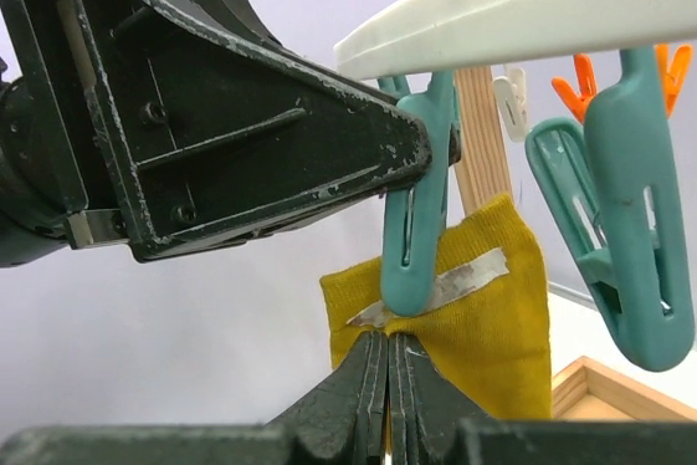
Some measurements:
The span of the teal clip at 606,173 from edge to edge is 2.6 cm.
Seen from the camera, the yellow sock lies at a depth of 15.0 cm.
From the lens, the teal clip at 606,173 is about 8.7 cm away.
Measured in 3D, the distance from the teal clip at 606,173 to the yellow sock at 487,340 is 7.4 cm.
